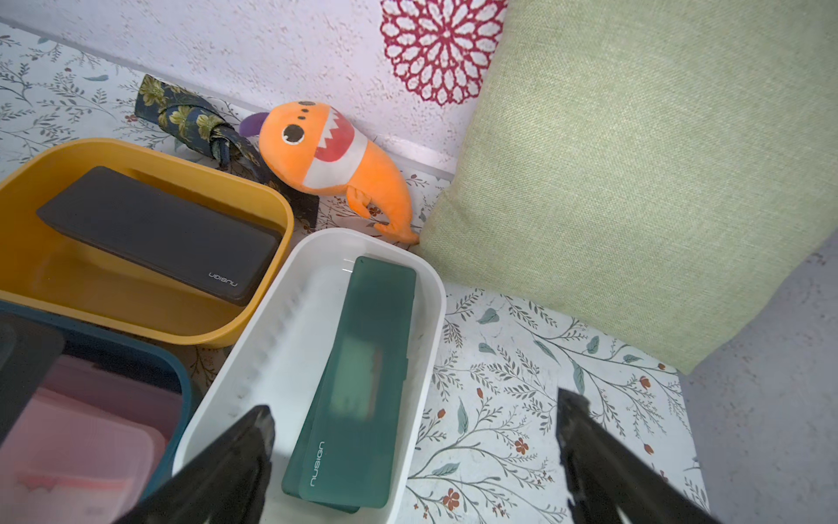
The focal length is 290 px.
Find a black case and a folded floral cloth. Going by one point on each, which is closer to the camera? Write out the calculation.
Black case: at (153, 236), depth ≈ 27.8 cm
Folded floral cloth: at (181, 109), depth ≈ 37.5 cm
Depths: 27.8 < 37.5
Closer: black case
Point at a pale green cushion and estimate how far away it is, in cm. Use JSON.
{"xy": [634, 180], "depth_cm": 26.1}
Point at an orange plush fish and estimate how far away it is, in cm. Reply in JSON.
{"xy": [326, 149], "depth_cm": 34.4}
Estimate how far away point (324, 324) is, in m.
0.33
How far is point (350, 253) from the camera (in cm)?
34.1
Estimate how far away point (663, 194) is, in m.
0.26
